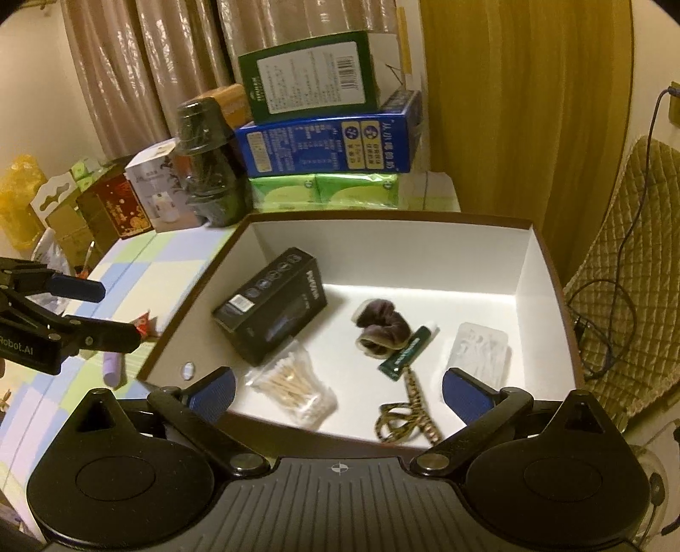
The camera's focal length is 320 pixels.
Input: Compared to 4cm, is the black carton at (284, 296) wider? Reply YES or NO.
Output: YES
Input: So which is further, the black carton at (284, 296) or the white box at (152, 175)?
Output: The white box
